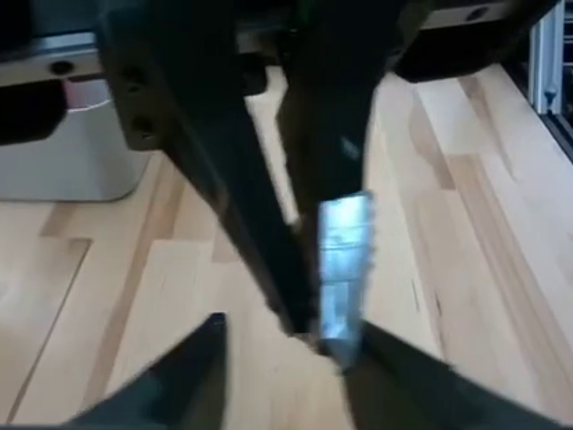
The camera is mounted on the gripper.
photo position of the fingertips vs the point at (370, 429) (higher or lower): higher
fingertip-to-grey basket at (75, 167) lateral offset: 132 millimeters to the left
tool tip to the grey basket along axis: 226 millimeters
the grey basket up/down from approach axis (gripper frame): 4 millimeters up
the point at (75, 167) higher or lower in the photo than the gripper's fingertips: higher
